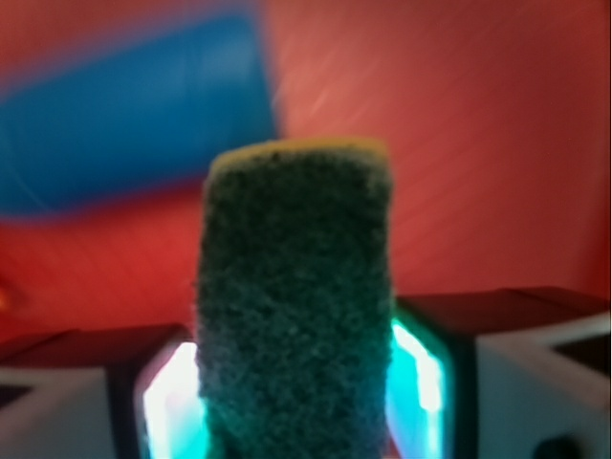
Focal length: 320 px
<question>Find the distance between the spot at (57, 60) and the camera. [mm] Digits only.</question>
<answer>90</answer>
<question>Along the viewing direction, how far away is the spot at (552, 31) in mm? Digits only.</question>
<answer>93</answer>
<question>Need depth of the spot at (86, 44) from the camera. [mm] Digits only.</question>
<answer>90</answer>
